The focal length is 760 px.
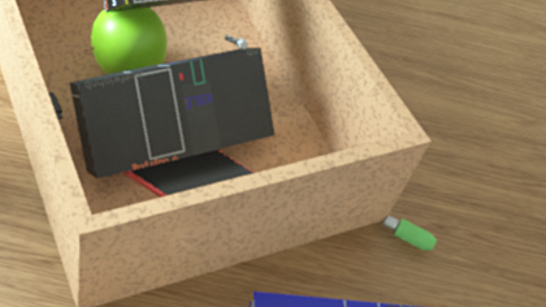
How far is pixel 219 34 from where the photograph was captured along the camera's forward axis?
0.845 meters

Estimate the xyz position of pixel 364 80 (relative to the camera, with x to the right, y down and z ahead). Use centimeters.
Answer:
(8.1, -6.6, 69.0)

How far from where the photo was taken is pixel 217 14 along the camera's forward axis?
0.865 meters

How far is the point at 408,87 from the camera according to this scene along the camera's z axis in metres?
0.857

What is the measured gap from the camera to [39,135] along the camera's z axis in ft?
1.970

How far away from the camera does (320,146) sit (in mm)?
775

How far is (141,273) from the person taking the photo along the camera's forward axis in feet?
2.006

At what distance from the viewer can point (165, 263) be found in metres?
0.616

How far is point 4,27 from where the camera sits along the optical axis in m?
0.658

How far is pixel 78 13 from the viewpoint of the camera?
821 millimetres
